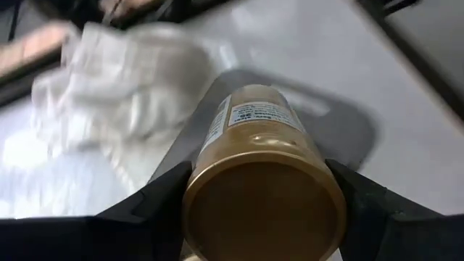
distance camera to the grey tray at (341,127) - 25.1 cm
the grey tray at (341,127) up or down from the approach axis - Down
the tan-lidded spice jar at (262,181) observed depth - 7.4 cm
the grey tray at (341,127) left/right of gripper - Right
